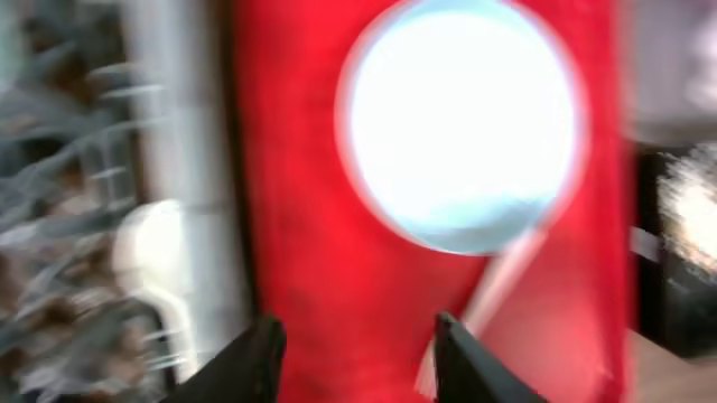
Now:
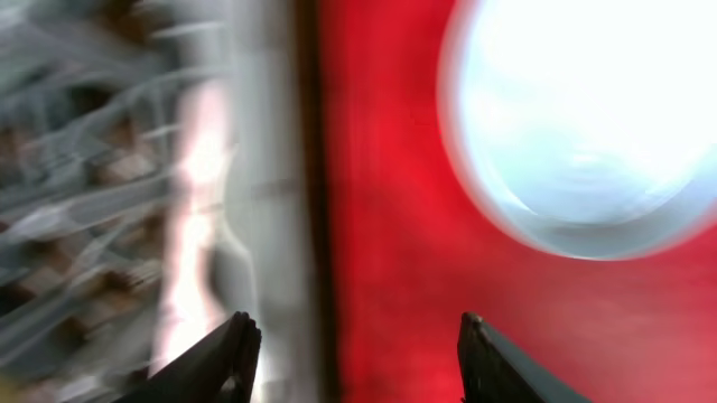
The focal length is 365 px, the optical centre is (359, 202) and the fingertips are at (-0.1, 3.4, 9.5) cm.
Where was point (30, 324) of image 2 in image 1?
out of view
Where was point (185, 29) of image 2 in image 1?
[132, 91]
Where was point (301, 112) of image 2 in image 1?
[230, 153]
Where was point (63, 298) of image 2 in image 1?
[7, 329]
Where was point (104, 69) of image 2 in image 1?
[58, 124]
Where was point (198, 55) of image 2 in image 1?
[143, 110]
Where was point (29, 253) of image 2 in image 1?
out of view
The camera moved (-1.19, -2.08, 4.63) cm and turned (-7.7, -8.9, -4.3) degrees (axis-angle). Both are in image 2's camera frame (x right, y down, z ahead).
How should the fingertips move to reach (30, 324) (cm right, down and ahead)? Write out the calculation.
Same point in image 1: out of view, so can't triangulate
Depth by eye ≈ 15.7 cm
Right of the camera ≈ -14.3 cm
Down from the camera ≈ 5.3 cm
From the fingertips = (right, down, depth) - fingertips = (-14.3, 5.3, 15.7) - (-0.1, 3.4, 9.5) = (-14.2, 1.9, 6.2) cm
Would closing now pinch that exact spot? no
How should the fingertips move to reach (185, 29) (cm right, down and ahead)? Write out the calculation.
Same point in image 1: (132, 91)
Lens distortion: small, but the parallax is too slight for a reliable depth
Depth by eye ≈ 16.6 cm
Right of the camera ≈ -8.0 cm
Down from the camera ≈ -8.0 cm
From the fingertips = (right, down, depth) - fingertips = (-8.0, -8.0, 16.6) - (-0.1, 3.4, 9.5) = (-7.9, -11.4, 7.1) cm
Would closing now pinch that exact spot? no
